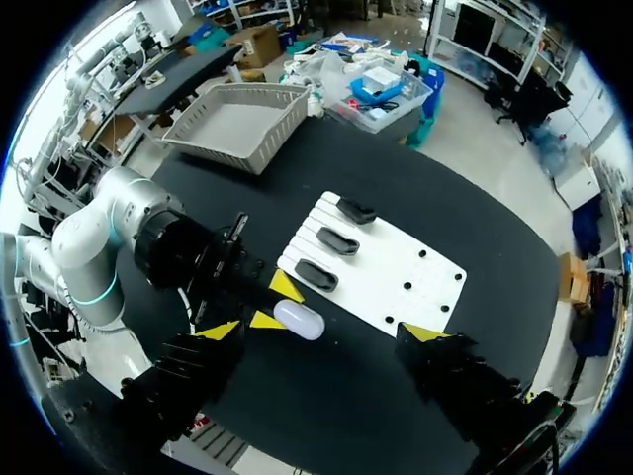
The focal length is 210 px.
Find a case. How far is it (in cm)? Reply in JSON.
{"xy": [299, 319], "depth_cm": 17.6}
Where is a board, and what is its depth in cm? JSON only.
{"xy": [396, 272], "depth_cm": 32.0}
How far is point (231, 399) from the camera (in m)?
0.29
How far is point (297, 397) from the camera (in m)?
0.29
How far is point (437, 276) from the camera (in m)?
0.31
